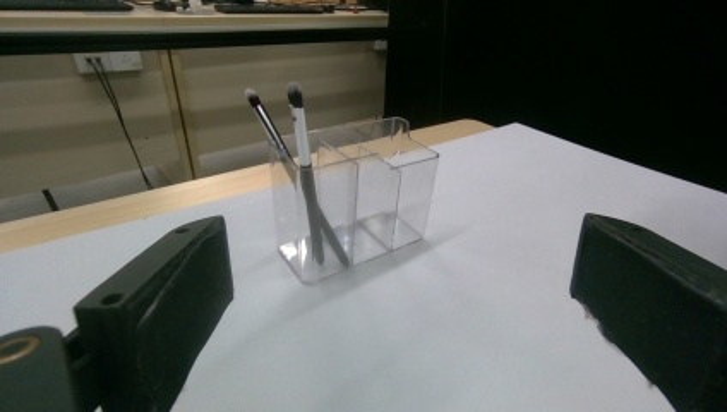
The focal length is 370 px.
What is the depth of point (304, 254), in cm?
27.3
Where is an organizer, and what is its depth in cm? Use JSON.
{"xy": [357, 198], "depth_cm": 27.2}
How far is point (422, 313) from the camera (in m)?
0.270
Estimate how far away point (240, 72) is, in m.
1.386
